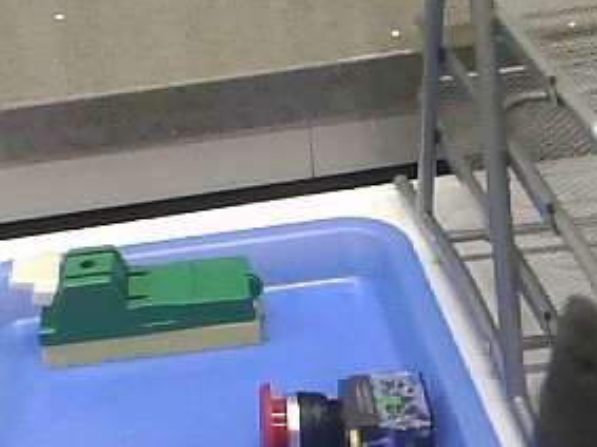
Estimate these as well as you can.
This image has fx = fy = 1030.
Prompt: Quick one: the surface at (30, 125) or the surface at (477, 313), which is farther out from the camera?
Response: I think the surface at (30, 125).

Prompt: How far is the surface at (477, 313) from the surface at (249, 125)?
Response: ~199mm

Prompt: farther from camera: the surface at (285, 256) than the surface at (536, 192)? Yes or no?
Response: Yes.

